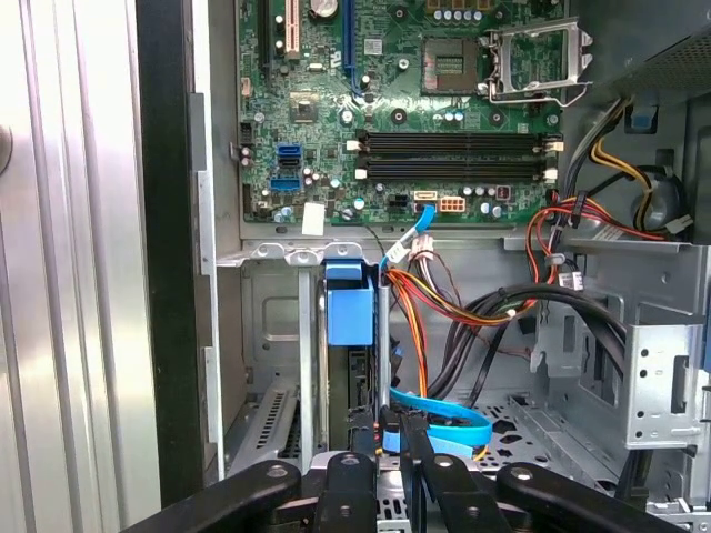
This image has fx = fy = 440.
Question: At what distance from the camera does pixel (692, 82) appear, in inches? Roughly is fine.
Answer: 12 inches.

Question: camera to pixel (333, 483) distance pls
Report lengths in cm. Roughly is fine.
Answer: 10 centimetres.

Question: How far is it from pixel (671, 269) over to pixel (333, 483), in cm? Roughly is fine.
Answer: 22 centimetres.

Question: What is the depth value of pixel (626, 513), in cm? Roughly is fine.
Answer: 9 centimetres.

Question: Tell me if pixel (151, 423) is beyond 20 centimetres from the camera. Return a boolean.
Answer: True

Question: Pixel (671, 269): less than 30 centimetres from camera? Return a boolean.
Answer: True

